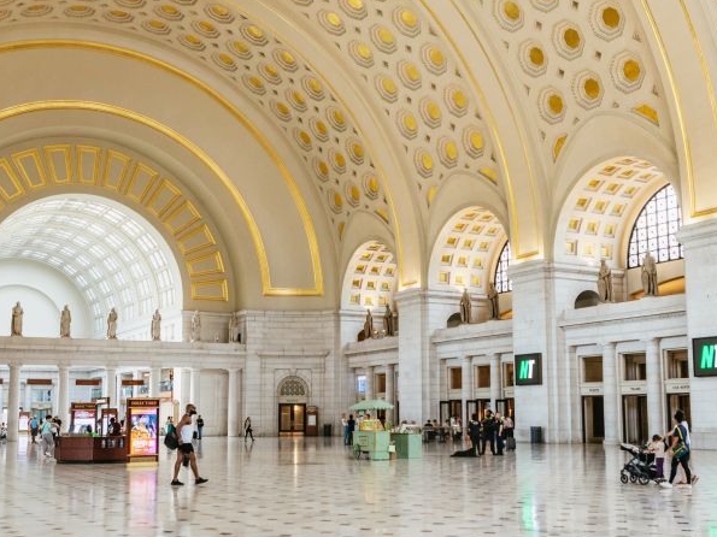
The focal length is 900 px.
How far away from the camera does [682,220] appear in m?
24.7

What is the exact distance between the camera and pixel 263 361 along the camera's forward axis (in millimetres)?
40794

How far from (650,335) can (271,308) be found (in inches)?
753

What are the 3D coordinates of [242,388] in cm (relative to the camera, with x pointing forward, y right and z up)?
(4064, -525, -546)

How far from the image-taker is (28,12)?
33799 millimetres

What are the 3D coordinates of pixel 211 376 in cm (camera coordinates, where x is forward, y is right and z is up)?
(4087, -671, -493)

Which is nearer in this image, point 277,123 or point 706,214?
point 706,214

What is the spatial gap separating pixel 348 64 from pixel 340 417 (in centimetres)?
1610

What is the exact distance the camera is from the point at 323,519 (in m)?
10.5

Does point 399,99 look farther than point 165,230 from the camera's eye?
No

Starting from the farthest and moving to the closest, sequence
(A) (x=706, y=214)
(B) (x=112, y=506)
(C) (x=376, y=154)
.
(C) (x=376, y=154), (A) (x=706, y=214), (B) (x=112, y=506)

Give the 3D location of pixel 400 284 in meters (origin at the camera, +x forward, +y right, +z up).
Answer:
(37.10, 1.75, -0.68)

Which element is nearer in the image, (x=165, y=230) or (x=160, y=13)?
(x=160, y=13)

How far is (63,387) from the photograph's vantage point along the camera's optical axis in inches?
1477

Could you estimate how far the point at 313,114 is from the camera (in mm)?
37166

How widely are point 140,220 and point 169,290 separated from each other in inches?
167

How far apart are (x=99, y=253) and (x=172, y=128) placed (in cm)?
1452

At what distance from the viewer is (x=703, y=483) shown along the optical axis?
46.6 ft

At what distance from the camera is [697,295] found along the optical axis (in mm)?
24243

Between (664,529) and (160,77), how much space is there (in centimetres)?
3287

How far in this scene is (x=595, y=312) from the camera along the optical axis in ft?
93.2

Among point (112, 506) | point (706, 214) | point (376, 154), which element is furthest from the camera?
point (376, 154)

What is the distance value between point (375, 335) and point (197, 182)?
419 inches
